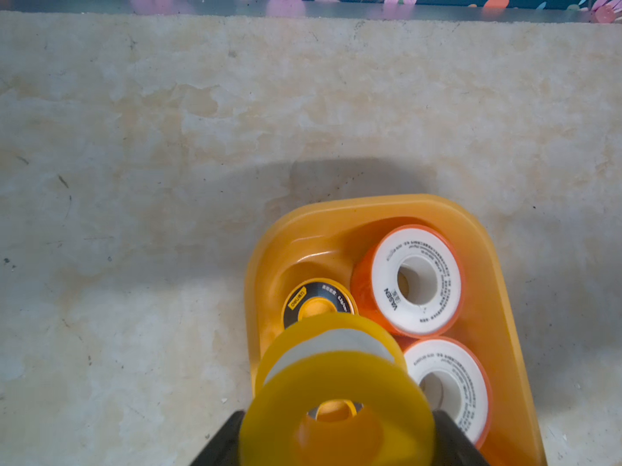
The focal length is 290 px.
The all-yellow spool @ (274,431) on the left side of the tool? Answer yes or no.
Yes.

